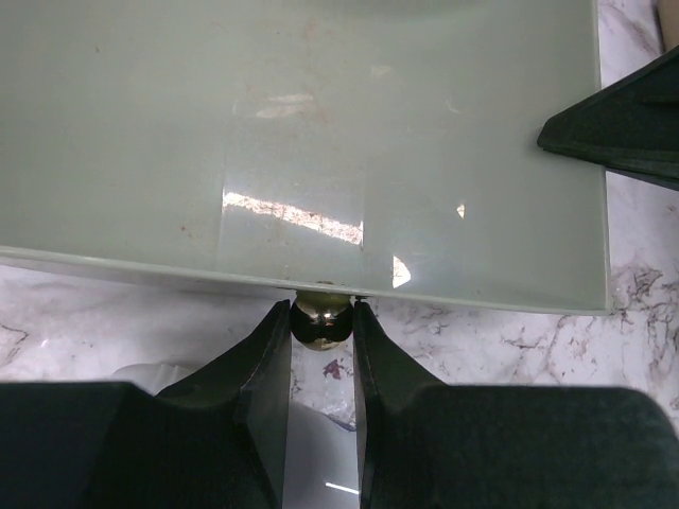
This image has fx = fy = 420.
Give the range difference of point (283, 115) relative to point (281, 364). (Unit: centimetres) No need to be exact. 8 centimeters
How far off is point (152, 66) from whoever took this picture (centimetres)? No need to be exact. 18 centimeters
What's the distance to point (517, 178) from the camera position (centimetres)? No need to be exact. 19 centimeters
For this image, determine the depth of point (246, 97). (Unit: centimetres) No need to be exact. 19 centimeters
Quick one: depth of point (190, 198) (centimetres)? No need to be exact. 17 centimeters
